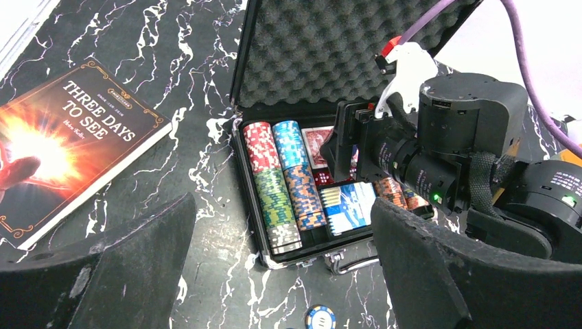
Can you tell me which is farther away, the surface at 145,36 or the surface at 104,310?
Answer:
surface at 145,36
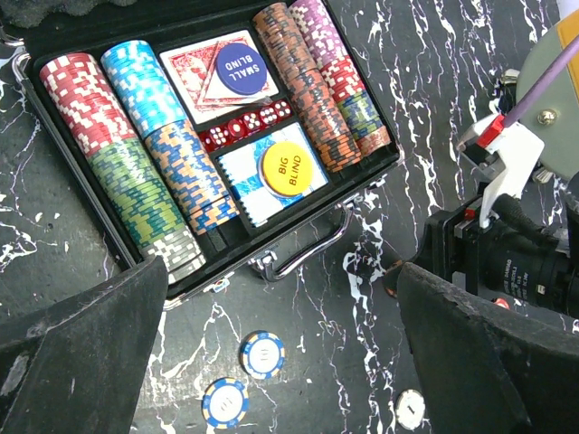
Can you tell me which is farther away, the surface at 405,154 or the surface at 240,316?
Answer:
surface at 405,154
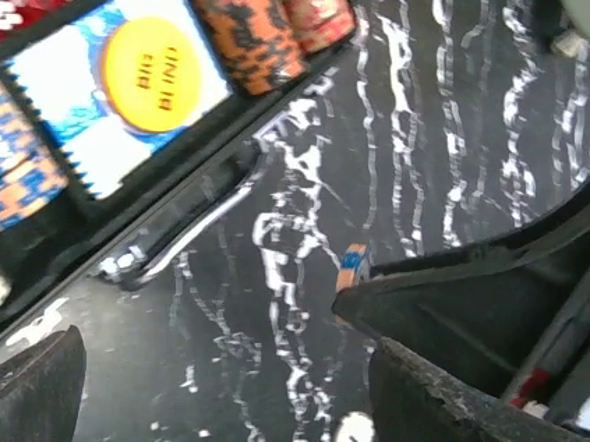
Can you tell me which is farther away, the surface at 301,406 or the surface at 260,25?
Answer:
surface at 301,406
